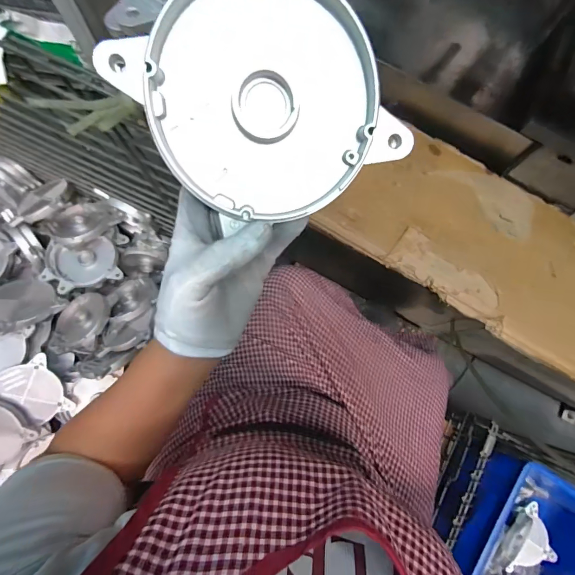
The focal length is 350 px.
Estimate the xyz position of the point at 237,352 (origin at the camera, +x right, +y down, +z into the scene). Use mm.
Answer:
(-73, 97, 518)

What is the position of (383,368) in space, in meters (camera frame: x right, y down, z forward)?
(0.164, 0.138, 0.578)

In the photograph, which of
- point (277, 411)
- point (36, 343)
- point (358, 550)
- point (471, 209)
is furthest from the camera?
point (36, 343)

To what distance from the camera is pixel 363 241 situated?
0.455 m

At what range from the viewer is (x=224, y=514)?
21.1 cm

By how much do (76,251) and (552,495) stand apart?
148.3 cm

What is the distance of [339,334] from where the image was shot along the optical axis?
56.9cm

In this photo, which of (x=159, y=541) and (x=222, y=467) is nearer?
(x=159, y=541)

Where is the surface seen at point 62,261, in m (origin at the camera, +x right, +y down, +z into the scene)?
(-0.545, -0.060, 0.883)

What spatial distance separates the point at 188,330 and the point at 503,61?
1.753 feet

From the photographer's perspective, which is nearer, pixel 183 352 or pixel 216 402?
pixel 183 352

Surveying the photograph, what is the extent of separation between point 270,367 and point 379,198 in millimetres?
286

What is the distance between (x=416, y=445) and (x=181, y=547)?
1.437 ft

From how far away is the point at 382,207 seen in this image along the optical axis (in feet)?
1.550

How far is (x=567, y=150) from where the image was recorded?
418 millimetres

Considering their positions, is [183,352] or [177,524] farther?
[183,352]

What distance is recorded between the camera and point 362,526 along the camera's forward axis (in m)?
0.201

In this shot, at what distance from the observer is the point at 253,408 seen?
0.443 m

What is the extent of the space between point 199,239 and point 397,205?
0.318m

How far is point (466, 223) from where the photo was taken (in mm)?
469

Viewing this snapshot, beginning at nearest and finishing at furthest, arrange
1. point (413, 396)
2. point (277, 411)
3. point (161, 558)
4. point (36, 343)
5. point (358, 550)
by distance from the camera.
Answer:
point (161, 558) → point (358, 550) → point (277, 411) → point (413, 396) → point (36, 343)

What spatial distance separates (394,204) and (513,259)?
173mm

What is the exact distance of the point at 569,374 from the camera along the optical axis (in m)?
0.426
